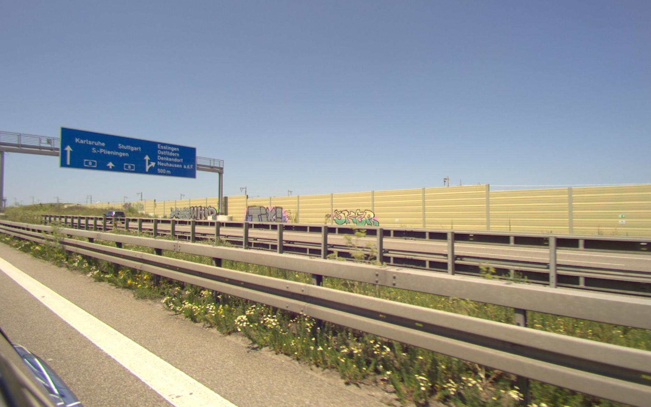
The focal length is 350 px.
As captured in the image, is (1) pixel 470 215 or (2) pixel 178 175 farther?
(2) pixel 178 175

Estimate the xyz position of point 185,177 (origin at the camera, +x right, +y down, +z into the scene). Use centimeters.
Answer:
(-1762, -316, 4358)

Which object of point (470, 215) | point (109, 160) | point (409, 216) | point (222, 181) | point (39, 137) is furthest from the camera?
point (222, 181)

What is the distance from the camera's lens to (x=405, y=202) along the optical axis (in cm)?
3003

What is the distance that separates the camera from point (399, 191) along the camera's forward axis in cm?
3049

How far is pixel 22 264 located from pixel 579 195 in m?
27.6

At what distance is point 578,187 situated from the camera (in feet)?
73.1

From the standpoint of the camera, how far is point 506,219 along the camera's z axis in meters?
24.9

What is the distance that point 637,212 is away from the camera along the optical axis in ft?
66.9

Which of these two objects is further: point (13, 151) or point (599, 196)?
point (13, 151)

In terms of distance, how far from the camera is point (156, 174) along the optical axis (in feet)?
134

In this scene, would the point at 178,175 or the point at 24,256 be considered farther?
the point at 178,175

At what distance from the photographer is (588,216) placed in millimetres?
21853

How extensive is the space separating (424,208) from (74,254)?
79.9 ft

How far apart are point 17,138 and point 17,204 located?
10407 millimetres

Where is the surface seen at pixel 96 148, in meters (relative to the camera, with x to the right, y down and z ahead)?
(-24.07, -5.64, 36.14)

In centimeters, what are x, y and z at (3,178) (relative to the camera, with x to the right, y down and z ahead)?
(-2888, -216, 3077)

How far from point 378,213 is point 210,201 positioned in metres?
29.4

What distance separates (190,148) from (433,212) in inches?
1235

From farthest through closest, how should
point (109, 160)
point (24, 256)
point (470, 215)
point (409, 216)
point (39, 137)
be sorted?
point (109, 160) → point (39, 137) → point (409, 216) → point (470, 215) → point (24, 256)

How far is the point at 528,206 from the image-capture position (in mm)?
24024

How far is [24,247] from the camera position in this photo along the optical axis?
39.6 ft

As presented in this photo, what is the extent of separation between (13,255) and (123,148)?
30.4 metres
